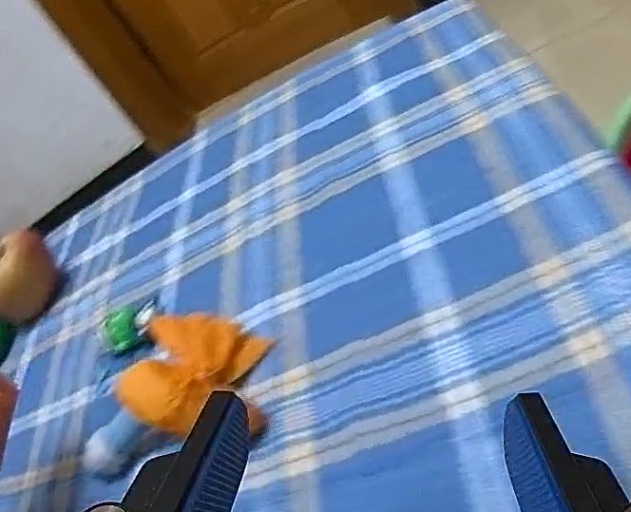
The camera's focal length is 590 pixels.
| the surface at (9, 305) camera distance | 41.1 cm |
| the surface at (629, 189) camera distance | 21.5 cm |
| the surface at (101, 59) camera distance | 171.1 cm |
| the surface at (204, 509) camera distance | 8.9 cm |
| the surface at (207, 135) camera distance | 48.0 cm |
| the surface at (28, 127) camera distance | 181.6 cm |
